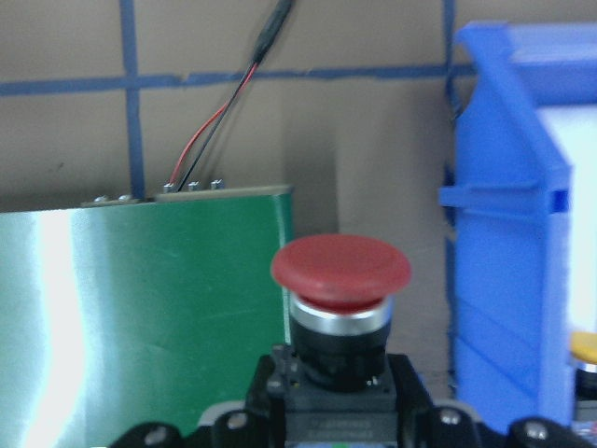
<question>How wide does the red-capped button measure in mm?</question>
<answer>42 mm.</answer>
